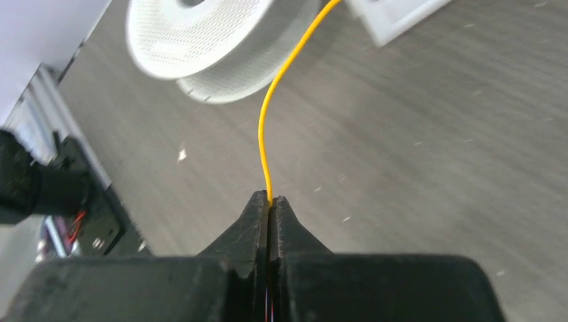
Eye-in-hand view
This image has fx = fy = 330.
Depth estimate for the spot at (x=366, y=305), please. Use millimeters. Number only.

32

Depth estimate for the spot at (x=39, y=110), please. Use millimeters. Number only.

541

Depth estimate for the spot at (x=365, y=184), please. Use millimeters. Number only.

258

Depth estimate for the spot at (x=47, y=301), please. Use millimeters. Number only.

31

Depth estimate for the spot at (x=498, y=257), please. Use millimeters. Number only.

208

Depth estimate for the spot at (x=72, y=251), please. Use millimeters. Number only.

412

